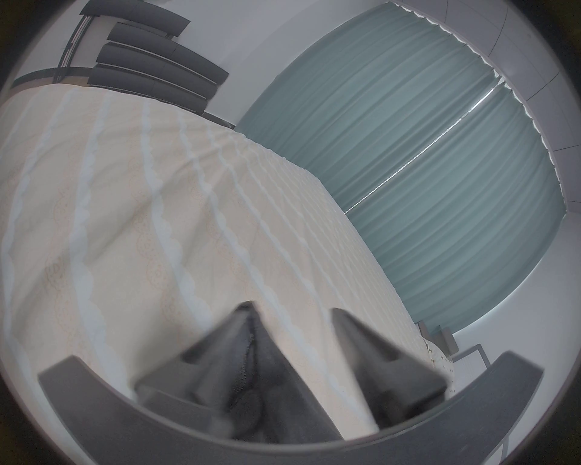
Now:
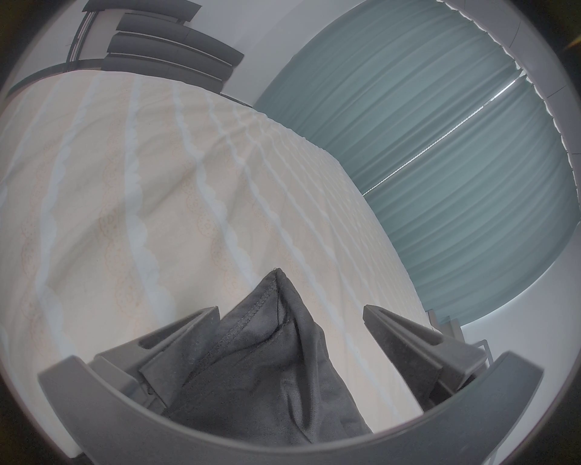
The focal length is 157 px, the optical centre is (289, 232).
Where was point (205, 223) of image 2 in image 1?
[156, 269]
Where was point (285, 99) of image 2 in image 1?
[269, 118]
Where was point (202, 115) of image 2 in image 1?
[170, 136]
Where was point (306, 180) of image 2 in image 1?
[284, 204]
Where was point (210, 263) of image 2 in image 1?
[161, 319]
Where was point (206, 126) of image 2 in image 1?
[172, 149]
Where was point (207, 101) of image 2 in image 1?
[179, 121]
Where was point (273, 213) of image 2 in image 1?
[241, 248]
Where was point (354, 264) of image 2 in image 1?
[338, 293]
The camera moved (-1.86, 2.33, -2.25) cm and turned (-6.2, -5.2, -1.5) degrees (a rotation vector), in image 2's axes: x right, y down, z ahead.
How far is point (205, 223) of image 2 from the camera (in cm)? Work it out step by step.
In image 1: (156, 269)
Lens distortion: too large to triangulate
Estimated depth ≈ 13.2 cm
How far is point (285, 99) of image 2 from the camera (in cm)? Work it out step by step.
In image 1: (269, 118)
Lens distortion: too large to triangulate
Estimated depth ≈ 138.0 cm
